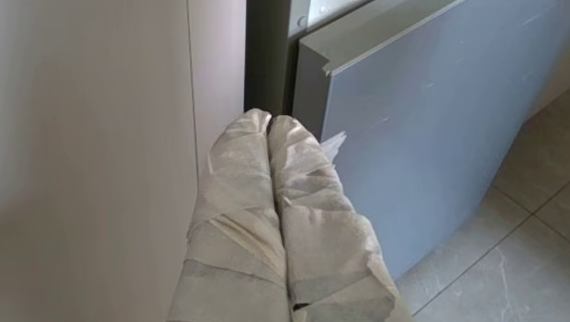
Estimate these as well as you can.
How far is it from point (48, 239) over to point (387, 21), in centimetres? Tell me briefly.
Answer:
Around 40.5 cm.
Looking at this photo, what's the depth of point (459, 142), in centimetres? Tell me briefly.
Answer:
Depth: 99.5 cm.
Which one is more in the foreground, point (412, 180) or point (32, 56)? Answer in a sentence.
Answer:
Point (32, 56) is nearer.
What's the distance from my viewpoint to point (387, 21), in centimetres? Answer in a sentence.
Answer:
It's about 63.3 cm away.
I'm trying to tell which is farther from the camera, point (48, 239) or point (182, 174). Answer in a sentence.
Answer:
Point (182, 174) is farther.
Need depth of point (186, 54) from the camera. Report lengths in centimetres. Tell me briefly.
Answer:
54.2 cm or so.
Please give distance of point (186, 54) from point (182, 174). Report lengths in centimetres. Tell me briefly.
Answer:
Close to 16.3 cm.
